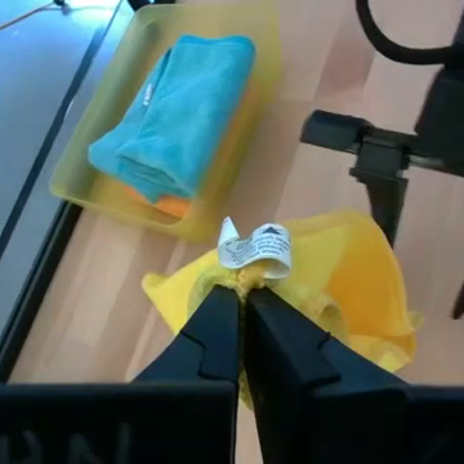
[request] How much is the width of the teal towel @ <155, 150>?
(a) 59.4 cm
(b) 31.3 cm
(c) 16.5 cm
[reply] c
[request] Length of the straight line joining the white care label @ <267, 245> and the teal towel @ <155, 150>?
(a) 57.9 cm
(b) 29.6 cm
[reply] b
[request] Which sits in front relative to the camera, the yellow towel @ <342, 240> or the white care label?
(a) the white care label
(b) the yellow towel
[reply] a
